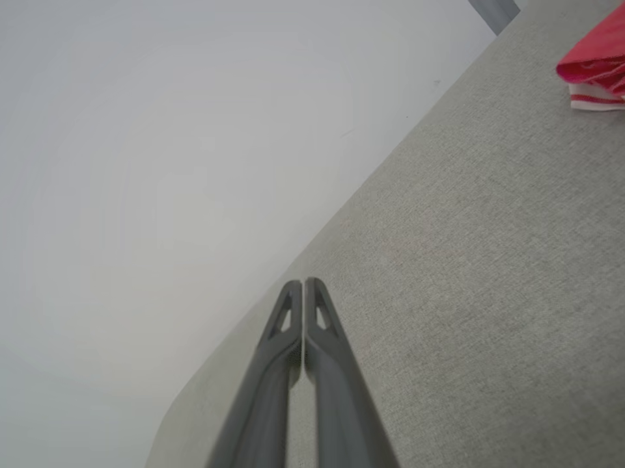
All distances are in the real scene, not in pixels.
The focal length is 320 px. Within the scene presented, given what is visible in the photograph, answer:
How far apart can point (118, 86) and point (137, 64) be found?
0.044m

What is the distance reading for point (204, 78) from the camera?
47.3 centimetres

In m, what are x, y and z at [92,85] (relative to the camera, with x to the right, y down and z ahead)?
(-0.327, -0.222, 0.453)

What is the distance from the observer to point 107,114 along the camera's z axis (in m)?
0.473

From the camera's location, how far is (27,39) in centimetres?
41.0

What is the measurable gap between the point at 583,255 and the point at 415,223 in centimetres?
12.2

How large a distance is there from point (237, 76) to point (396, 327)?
43.3 centimetres

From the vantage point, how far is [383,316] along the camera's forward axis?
24.3 cm

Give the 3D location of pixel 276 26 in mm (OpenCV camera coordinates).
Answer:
(-53, -305, 461)

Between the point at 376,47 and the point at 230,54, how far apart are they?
22.2 centimetres

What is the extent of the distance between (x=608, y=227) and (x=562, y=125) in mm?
83

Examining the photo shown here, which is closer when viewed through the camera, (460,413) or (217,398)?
(460,413)

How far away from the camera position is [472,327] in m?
0.185

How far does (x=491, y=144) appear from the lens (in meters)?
0.247

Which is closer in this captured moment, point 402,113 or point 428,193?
point 428,193

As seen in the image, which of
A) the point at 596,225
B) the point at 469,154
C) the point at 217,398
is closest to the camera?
the point at 596,225

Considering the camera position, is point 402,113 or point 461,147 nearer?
point 461,147

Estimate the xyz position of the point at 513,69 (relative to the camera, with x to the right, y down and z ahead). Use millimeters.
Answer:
(173, -142, 278)

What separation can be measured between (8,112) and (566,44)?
682 millimetres

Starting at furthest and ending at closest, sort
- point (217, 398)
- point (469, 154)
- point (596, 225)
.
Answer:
point (217, 398) → point (469, 154) → point (596, 225)

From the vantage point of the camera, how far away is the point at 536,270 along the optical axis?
17.1cm

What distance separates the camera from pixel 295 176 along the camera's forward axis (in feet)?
1.794

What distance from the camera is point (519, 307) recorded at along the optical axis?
17.0 centimetres
